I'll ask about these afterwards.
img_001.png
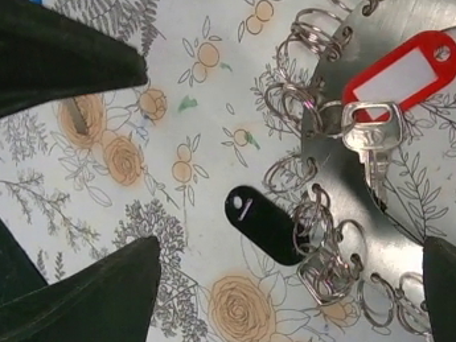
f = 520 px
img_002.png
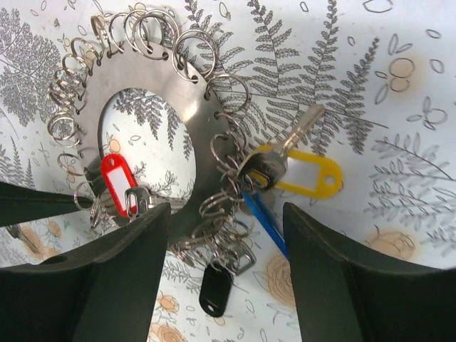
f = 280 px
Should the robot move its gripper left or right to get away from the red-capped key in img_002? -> Right
